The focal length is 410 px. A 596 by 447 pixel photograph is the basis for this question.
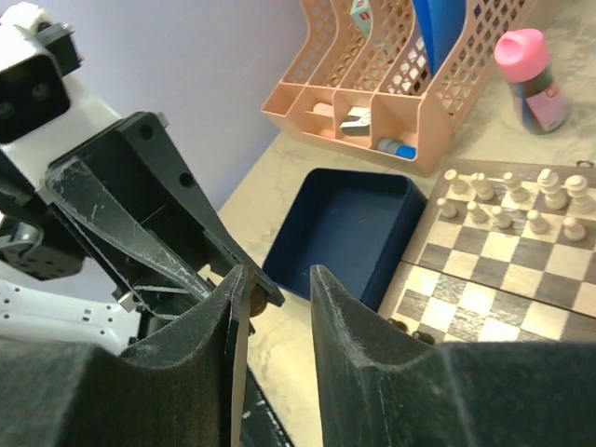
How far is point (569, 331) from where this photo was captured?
34.6 centimetres

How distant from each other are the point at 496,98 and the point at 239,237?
0.465 meters

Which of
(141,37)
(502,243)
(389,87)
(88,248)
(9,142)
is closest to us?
(9,142)

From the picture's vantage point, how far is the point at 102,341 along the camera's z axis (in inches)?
20.20

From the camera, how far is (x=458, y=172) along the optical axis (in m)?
0.489

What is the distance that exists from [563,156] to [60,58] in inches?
18.70

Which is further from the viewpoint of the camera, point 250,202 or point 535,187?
point 250,202

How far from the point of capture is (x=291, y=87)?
2.314 feet

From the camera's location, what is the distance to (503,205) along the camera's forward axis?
0.436m

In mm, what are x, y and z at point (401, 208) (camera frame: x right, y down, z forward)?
(120, -18, 475)

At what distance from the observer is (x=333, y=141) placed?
24.99 inches

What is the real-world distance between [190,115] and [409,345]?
740 millimetres

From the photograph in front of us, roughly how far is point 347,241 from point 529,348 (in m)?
0.547

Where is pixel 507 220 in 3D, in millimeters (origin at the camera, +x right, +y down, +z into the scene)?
(213, -3, 416)

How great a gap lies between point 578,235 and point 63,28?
419 millimetres

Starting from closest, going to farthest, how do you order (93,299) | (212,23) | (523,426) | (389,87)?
(523,426), (389,87), (212,23), (93,299)

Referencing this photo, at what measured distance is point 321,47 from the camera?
0.750 metres

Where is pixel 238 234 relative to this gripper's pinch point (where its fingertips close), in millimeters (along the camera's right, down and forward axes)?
(-105, 3, 608)

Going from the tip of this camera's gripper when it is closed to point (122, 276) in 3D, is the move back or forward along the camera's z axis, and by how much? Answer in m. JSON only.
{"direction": "forward", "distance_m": 0.071}

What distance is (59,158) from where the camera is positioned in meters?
0.205

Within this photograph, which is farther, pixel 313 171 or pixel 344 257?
pixel 313 171

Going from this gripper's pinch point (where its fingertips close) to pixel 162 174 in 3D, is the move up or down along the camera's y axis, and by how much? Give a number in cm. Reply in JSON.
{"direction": "up", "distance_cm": 4.3}

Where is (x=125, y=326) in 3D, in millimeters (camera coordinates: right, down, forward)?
(-231, 138, 529)

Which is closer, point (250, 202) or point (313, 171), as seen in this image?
point (313, 171)

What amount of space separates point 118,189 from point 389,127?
0.452 m

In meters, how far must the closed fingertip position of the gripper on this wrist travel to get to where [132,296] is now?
0.124

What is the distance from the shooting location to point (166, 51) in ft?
2.225
